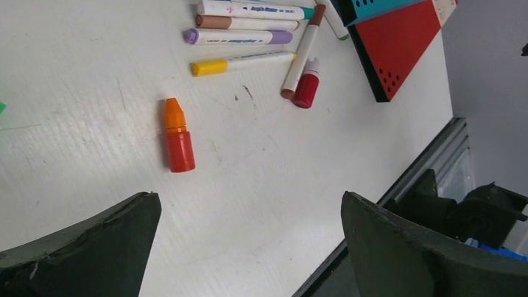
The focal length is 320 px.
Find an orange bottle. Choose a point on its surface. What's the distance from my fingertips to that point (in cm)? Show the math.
Where the fingertips would meet: at (247, 200), depth ≈ 14.9 cm
Orange bottle: at (178, 135), depth ≈ 25.0 cm
Forward = object depth − fingertip depth = 25.0 − 14.9 = 10.1 cm
Right of the fingertips ≈ -5.5 cm
Down from the fingertips ≈ -3.8 cm
Total distance = √(forward² + right² + down²) = √(10.1² + (-5.5)² + (-3.8)²) = 12.1 cm
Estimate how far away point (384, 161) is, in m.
0.486
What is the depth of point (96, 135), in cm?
22.7
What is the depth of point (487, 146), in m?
0.710
